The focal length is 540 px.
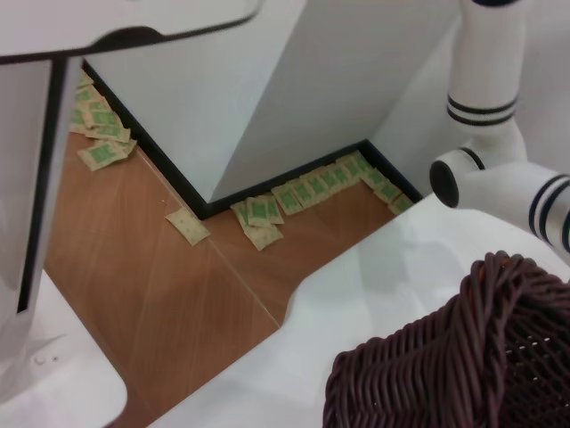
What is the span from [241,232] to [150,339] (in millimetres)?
450

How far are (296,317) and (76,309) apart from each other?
912 millimetres

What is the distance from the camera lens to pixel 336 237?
1.794 meters

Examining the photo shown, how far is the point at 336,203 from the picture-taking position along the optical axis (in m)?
1.902

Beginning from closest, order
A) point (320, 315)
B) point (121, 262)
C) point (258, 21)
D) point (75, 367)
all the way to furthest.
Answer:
point (75, 367) → point (320, 315) → point (258, 21) → point (121, 262)

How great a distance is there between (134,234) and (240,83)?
510 millimetres

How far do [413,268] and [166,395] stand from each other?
0.812 m

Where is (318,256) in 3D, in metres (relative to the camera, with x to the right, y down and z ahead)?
(0.086, 0.130, 1.697)

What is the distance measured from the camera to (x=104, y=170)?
1538 millimetres

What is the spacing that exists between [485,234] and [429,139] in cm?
124.4

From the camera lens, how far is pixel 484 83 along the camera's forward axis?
1.532 ft

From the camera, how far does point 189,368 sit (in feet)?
4.196

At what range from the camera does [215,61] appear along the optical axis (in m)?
1.253

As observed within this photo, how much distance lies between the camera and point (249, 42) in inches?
45.70

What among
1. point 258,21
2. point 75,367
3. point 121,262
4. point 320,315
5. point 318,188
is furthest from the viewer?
point 318,188

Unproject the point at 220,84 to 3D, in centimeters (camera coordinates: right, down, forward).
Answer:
(-16.7, -31.0, 128.1)

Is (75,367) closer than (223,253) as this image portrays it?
Yes

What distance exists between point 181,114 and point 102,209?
0.331 metres

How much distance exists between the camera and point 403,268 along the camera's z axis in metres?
0.606

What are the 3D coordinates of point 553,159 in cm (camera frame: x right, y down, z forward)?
(74.1, -15.8, 153.8)

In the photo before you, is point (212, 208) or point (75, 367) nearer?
point (75, 367)

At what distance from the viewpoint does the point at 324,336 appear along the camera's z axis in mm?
502

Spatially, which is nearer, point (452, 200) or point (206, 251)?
point (452, 200)
